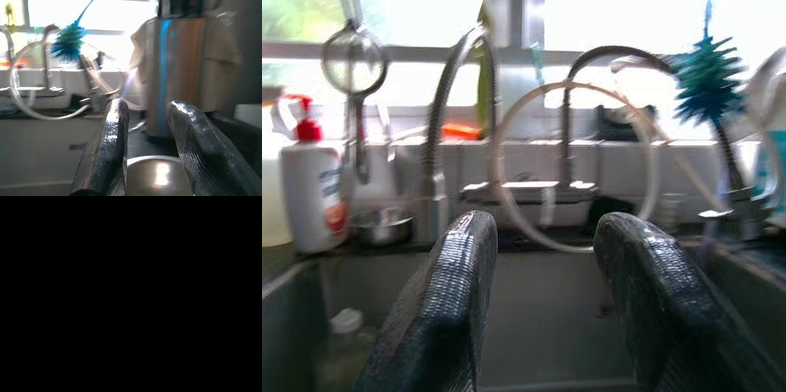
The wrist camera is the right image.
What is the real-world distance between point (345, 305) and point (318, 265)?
0.215 ft

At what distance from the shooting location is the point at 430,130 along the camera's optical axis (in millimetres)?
272

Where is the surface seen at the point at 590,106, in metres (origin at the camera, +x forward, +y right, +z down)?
(0.542, 0.108, -0.148)

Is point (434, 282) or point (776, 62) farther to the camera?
point (776, 62)

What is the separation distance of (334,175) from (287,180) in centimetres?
5.1

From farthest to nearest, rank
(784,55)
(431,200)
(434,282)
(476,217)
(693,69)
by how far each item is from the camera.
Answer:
(784,55) > (693,69) > (431,200) > (476,217) > (434,282)

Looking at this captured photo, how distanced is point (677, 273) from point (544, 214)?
35.8cm

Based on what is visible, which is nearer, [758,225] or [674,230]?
[758,225]

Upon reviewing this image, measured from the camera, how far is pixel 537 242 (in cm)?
45.8

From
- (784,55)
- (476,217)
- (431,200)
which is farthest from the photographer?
(784,55)

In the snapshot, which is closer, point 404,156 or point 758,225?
point 758,225

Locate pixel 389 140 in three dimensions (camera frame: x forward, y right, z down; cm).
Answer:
(47.4, -19.2, -8.0)

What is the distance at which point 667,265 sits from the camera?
65 mm

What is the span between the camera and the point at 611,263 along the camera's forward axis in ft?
0.303

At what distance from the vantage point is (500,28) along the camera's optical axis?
469 millimetres

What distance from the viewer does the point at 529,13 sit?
47.0 centimetres

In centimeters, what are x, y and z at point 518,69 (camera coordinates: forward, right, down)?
(48.2, -0.8, -18.5)

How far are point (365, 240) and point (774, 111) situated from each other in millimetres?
564

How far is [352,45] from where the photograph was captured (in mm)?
438

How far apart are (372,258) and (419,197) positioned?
0.228m

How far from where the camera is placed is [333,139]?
45.0 centimetres

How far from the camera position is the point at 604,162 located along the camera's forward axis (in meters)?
0.488

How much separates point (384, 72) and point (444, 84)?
20.9 cm
